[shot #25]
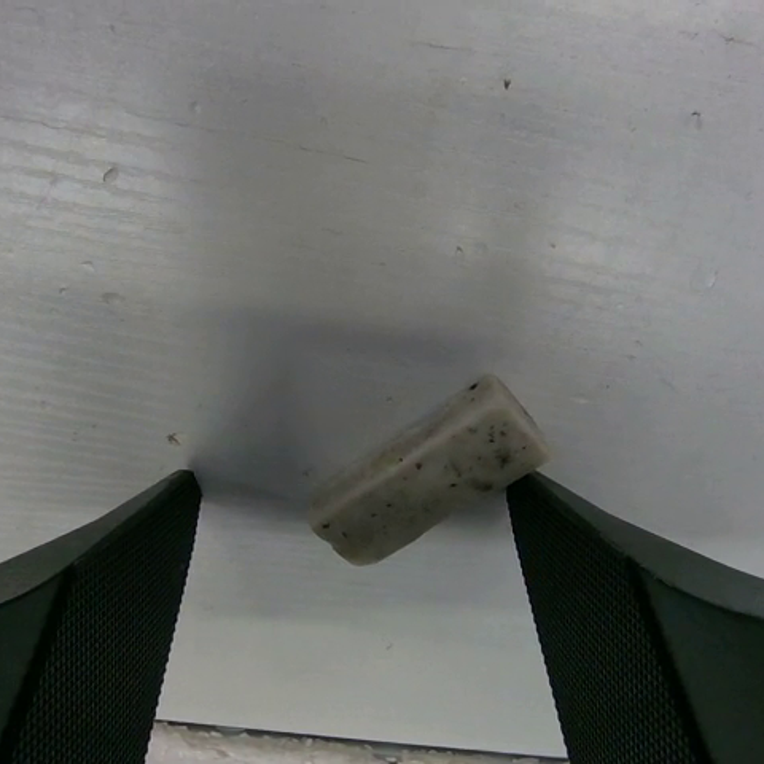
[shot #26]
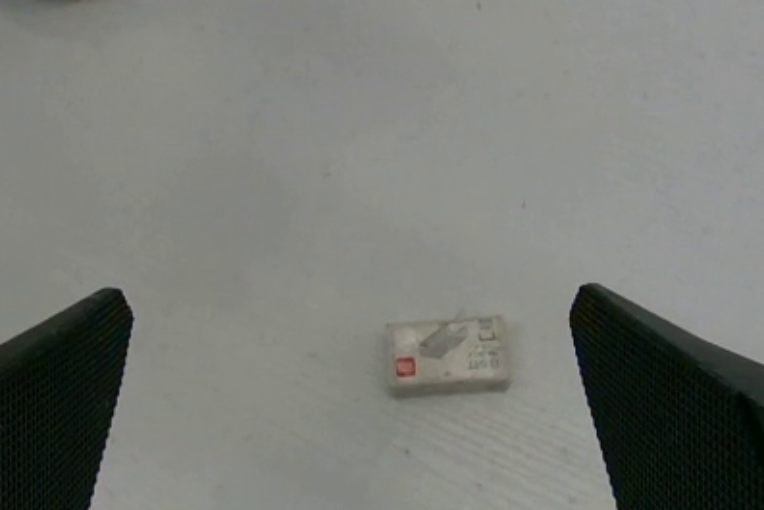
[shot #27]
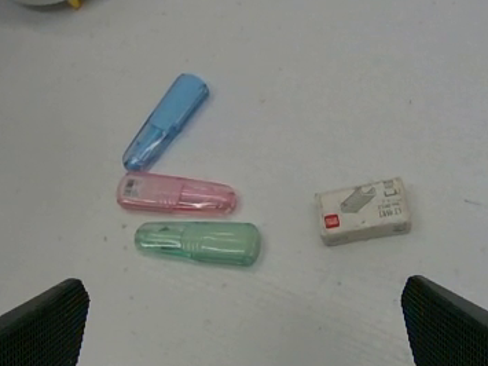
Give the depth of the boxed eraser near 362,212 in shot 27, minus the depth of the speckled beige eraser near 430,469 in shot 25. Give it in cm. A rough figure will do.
19 centimetres
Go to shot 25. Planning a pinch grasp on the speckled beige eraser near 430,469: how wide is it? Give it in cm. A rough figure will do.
2 centimetres
